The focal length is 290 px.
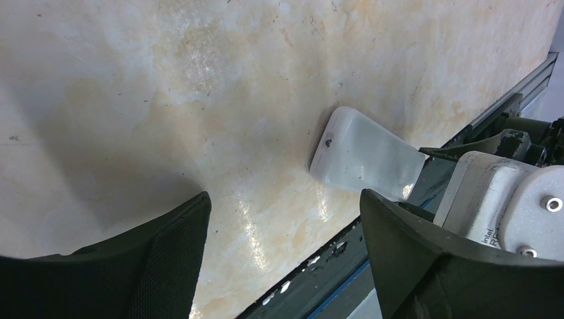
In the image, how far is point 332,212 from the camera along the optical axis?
0.777 ft

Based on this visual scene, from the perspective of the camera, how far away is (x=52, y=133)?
0.102 metres

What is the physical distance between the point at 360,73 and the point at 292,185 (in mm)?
92

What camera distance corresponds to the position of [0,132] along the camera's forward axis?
93 millimetres

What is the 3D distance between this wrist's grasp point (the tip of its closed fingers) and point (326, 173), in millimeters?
52

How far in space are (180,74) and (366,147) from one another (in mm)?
136

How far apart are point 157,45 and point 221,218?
0.094 meters

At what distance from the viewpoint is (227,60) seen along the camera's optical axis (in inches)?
5.33

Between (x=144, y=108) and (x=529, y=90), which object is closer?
(x=144, y=108)

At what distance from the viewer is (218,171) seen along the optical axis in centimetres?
15.2

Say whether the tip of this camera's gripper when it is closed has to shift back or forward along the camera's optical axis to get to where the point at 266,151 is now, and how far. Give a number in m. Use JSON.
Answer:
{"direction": "forward", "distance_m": 0.020}

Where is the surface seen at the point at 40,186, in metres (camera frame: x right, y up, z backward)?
(-0.090, -0.010, -0.104)

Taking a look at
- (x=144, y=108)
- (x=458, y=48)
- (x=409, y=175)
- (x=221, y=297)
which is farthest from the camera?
(x=458, y=48)

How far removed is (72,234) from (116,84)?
0.064 metres

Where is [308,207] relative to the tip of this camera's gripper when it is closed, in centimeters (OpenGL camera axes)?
(1.6, -1.6, -6.3)

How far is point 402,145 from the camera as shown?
0.238 m

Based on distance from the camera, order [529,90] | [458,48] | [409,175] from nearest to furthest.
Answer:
[409,175], [458,48], [529,90]

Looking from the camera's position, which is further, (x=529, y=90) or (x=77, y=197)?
(x=529, y=90)

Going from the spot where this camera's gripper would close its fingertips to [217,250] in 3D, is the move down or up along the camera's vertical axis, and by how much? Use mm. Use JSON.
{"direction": "down", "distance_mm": 34}

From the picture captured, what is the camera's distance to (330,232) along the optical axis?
0.246 meters

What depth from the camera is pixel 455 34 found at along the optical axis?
276 millimetres

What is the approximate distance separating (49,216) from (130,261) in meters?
0.066

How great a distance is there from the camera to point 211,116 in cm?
13.9

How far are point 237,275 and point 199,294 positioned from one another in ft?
0.086

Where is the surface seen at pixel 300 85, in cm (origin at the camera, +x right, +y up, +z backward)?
(0.8, 4.4, -17.0)

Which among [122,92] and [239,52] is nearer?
[122,92]

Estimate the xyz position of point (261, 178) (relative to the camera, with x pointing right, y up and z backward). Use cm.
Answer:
(-1.5, -1.1, -17.4)
